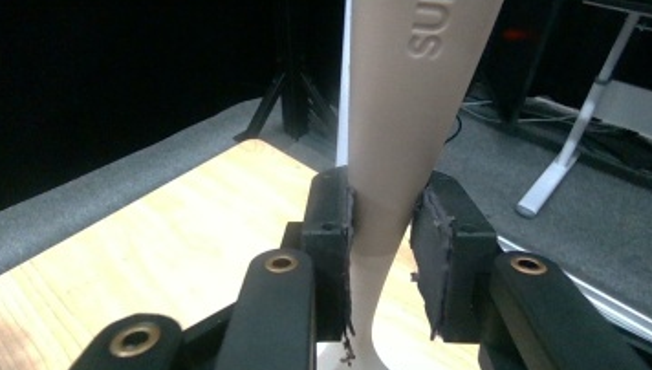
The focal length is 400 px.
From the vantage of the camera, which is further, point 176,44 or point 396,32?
point 176,44

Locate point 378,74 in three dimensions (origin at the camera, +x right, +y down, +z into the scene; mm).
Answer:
(9, -20, 70)

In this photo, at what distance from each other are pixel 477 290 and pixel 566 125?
2.054m

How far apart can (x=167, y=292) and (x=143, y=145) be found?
1033 mm

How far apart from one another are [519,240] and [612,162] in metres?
0.693

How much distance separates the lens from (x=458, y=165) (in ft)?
5.174

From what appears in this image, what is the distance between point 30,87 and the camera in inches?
40.84

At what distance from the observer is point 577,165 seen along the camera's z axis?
1566 mm

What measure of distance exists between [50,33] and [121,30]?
0.173 meters

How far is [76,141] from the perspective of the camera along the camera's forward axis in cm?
119.0

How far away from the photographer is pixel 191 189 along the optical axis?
57.9 cm

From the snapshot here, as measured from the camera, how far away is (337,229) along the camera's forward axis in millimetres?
74

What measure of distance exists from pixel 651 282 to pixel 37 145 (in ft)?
5.925

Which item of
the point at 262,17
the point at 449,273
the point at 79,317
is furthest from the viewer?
the point at 262,17

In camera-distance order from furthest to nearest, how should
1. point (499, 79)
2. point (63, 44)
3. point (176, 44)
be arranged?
point (499, 79), point (176, 44), point (63, 44)

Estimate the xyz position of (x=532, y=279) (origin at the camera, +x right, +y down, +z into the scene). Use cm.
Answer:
(3.4, 1.6, 6.4)

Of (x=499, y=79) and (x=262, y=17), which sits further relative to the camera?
(x=499, y=79)

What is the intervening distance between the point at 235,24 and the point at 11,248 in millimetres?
1041

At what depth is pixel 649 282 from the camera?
3.735ft

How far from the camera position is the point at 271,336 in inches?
2.15

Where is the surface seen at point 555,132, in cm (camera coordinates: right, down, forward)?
(103.9, -23.6, 174.9)

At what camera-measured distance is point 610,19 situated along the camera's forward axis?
4.908 ft
